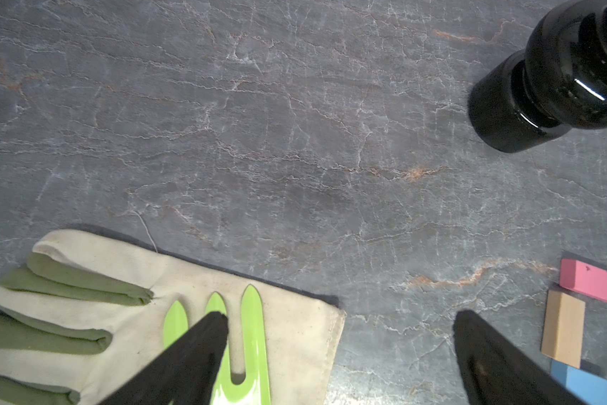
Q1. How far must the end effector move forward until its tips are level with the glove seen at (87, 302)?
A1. ~0.056 m

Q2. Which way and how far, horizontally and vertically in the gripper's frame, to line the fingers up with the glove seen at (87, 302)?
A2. 0.178 m to the left; 0.058 m down

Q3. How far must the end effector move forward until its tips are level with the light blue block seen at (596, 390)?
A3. ~0.057 m

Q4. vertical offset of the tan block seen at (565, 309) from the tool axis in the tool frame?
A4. 0.116 m down

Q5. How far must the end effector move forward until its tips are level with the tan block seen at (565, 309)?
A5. ~0.095 m

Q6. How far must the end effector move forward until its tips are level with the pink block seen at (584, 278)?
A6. ~0.116 m

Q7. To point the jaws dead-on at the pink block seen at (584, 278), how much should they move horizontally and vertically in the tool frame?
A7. 0.253 m to the right; 0.098 m down

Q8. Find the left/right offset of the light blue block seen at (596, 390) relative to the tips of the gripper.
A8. 0.244 m to the right

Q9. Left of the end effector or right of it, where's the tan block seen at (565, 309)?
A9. Right

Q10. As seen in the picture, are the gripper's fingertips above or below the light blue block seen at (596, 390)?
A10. Above

